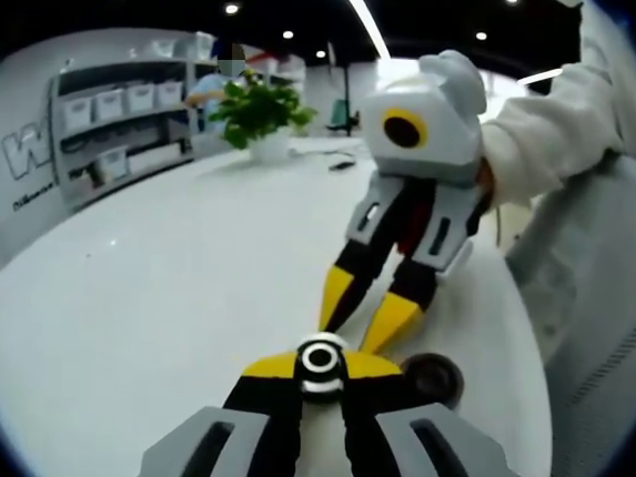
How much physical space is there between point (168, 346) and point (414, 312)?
172 millimetres

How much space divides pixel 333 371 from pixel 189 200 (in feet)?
1.593

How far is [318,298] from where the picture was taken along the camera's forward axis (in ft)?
0.623

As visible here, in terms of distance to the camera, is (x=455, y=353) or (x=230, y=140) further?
(x=230, y=140)

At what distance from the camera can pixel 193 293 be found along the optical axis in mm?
196

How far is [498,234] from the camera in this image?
262 millimetres

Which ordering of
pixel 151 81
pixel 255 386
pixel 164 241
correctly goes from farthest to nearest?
pixel 151 81
pixel 164 241
pixel 255 386

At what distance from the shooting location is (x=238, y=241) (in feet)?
0.934

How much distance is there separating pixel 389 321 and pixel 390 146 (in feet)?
0.341

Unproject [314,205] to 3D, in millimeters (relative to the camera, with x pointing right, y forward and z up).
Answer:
(-5, 386, 54)

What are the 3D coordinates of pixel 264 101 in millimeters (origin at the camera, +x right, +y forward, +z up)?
(-167, 645, 435)

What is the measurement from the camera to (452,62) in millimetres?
91

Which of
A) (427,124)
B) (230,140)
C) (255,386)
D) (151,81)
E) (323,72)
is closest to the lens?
(255,386)

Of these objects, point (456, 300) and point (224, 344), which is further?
point (456, 300)

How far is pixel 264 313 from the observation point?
0.176 meters

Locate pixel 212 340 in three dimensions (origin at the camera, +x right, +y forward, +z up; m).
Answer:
(-0.078, 0.150, -0.074)

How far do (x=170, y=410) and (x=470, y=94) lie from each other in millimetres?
258

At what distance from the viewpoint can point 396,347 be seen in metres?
0.143

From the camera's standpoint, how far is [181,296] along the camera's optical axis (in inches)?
7.53

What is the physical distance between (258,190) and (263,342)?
1.284ft

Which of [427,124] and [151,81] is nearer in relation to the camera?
[427,124]

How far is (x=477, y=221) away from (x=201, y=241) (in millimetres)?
305

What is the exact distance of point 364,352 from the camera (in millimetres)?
121
